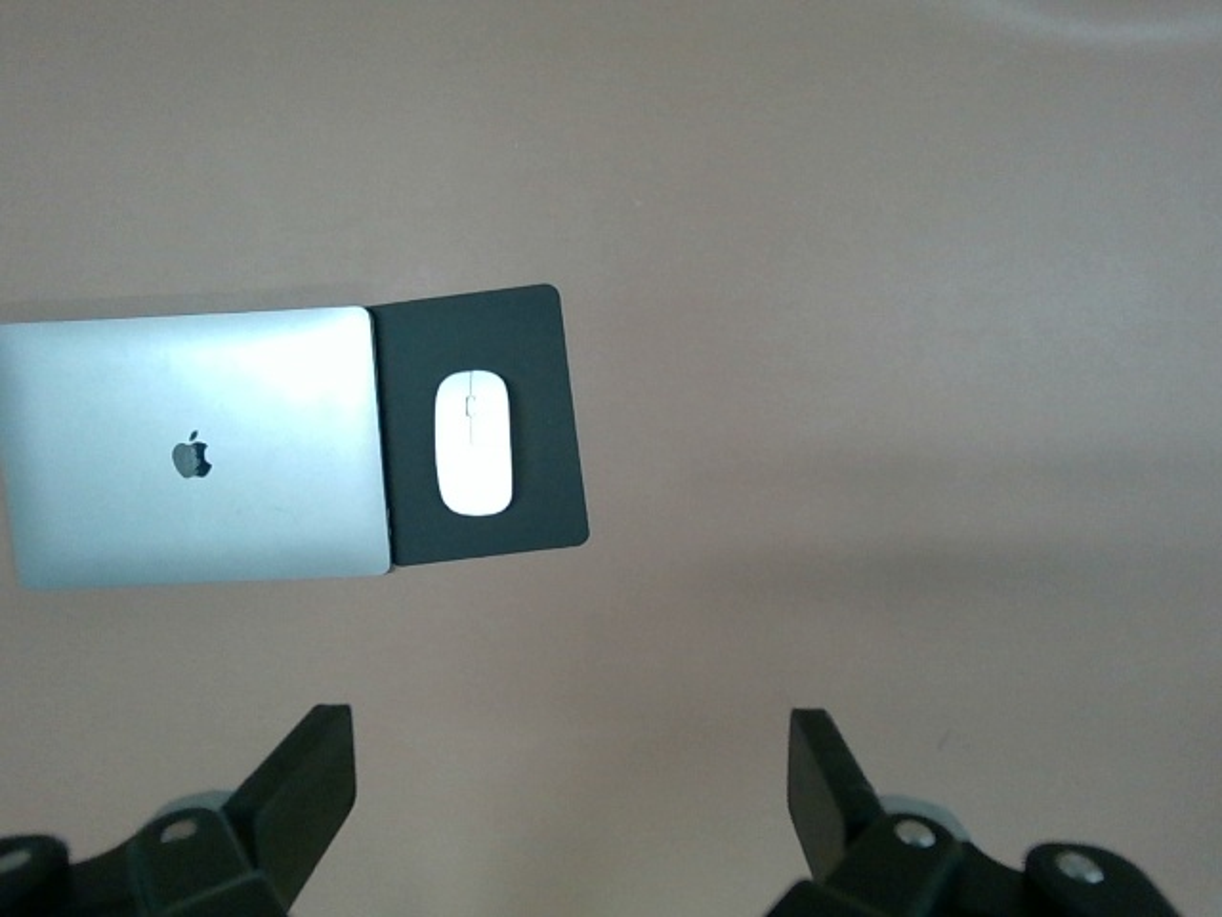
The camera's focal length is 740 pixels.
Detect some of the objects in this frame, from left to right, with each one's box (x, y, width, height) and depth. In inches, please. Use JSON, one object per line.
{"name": "silver laptop", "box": [0, 308, 390, 280], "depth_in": 22.8}
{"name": "black mouse pad", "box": [369, 285, 219, 280], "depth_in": 22.9}
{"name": "white computer mouse", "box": [435, 369, 79, 147], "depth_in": 22.8}

